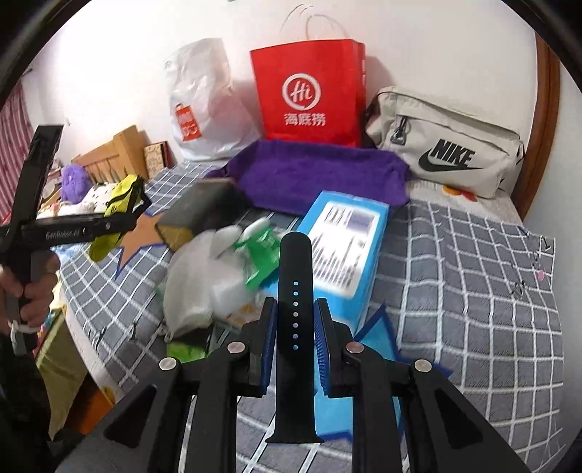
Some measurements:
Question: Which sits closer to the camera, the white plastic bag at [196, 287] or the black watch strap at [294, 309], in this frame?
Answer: black watch strap

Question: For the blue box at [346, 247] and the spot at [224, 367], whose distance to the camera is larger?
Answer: blue box at [346, 247]

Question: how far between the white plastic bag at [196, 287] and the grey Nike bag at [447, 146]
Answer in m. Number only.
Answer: 0.460

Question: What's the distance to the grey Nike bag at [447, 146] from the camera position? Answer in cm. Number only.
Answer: 31.9

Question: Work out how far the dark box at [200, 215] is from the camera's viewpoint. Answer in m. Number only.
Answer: 0.269

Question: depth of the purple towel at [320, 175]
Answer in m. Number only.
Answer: 0.414

